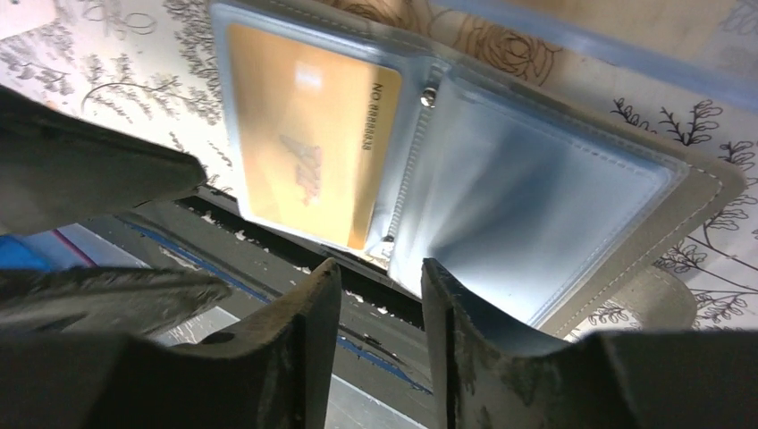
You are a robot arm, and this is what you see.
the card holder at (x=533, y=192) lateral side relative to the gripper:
right
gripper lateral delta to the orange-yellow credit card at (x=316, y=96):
left: 0.019 m
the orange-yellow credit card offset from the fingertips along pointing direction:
0.023 m
